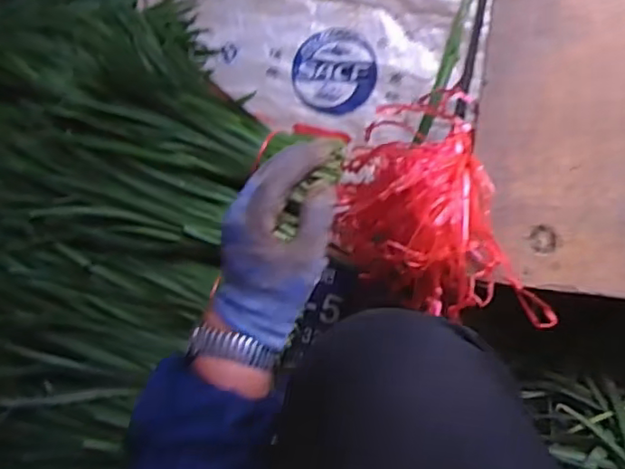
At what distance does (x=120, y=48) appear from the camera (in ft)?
2.628

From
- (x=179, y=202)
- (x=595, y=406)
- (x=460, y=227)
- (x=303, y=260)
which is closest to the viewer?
(x=303, y=260)

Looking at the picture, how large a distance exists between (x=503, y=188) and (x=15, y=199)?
598 mm

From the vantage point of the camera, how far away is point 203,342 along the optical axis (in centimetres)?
43.1

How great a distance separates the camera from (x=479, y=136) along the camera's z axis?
20.59 inches

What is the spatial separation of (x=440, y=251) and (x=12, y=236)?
60.9 cm

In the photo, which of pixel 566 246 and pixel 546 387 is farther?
pixel 546 387

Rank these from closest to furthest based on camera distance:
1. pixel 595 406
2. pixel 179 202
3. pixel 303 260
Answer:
pixel 303 260 < pixel 595 406 < pixel 179 202

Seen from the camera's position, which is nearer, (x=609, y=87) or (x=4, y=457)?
(x=609, y=87)

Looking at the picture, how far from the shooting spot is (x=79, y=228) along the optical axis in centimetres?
74.2

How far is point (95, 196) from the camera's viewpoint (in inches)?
29.51

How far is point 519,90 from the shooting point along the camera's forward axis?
52.1cm

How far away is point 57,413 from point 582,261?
0.647m

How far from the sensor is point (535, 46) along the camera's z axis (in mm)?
520

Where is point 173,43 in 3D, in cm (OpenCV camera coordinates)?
(-19.2, -26.3, 80.9)

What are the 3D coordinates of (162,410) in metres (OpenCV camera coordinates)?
(-0.107, 0.125, 0.417)

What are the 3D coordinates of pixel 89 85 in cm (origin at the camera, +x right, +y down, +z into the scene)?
(-30.0, -20.0, 78.5)

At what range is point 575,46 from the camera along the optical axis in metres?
0.515

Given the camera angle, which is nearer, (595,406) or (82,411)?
(595,406)

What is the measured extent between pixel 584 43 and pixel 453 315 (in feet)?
0.846

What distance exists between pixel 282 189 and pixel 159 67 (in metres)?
0.505

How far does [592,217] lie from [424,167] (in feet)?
0.482

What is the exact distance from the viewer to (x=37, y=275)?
79.3 cm
